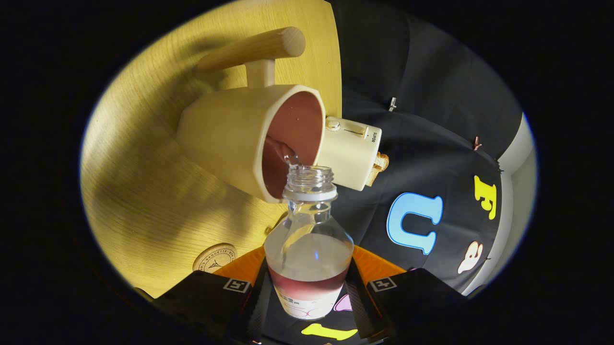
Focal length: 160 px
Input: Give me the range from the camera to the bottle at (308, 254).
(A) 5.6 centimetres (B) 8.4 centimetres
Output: B
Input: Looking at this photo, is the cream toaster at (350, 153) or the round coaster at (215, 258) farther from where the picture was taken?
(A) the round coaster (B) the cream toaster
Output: B
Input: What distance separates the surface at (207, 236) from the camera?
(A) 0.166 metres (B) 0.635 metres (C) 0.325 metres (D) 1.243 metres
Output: A
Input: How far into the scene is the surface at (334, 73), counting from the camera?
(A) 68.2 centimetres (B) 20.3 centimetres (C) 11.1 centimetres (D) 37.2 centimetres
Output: D
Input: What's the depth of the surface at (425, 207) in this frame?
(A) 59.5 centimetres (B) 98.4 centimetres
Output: A
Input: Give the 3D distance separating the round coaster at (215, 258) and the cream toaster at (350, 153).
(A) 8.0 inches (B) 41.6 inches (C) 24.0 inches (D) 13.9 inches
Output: D
